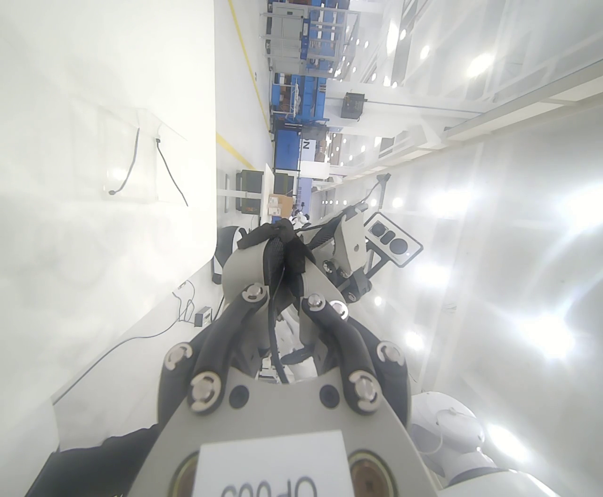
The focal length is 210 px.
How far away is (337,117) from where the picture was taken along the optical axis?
192.69 inches

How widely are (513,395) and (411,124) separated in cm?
520.2

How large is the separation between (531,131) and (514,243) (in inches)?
66.81

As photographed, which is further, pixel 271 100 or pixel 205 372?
pixel 271 100

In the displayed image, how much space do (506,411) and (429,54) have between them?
6.45 m

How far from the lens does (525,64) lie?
312.7 centimetres

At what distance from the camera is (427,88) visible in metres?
4.39

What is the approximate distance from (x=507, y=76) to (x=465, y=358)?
4.69 metres

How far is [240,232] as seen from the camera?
8.363 ft

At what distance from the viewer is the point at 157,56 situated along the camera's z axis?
11.07 inches

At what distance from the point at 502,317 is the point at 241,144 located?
478.7 cm

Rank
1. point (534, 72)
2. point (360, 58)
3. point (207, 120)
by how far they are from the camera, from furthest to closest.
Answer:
point (360, 58)
point (534, 72)
point (207, 120)

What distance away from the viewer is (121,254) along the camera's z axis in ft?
0.82

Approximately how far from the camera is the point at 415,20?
4.29m

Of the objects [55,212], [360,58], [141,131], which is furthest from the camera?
[360,58]

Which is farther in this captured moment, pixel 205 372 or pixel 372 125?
pixel 372 125

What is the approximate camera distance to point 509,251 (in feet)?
10.54

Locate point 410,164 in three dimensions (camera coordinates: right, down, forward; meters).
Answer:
(2.864, -1.961, 4.993)

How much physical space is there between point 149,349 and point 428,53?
657.9 centimetres

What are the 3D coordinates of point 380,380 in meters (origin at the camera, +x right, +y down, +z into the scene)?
(0.030, 0.044, 0.069)

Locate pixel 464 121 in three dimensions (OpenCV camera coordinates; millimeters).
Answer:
(3447, -2490, 4157)

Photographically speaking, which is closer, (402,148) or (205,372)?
(205,372)

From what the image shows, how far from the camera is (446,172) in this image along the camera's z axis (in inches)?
166.70
